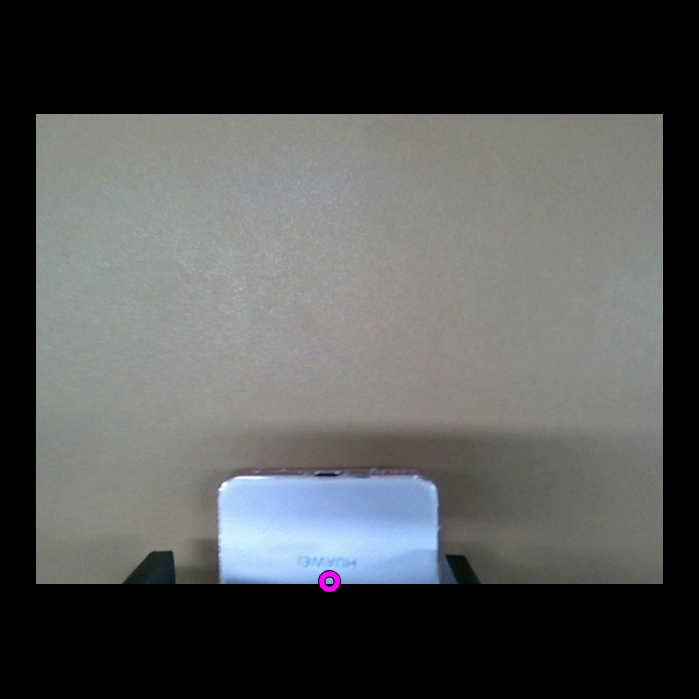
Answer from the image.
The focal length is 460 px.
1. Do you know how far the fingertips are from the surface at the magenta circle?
The gap is 1.9cm.
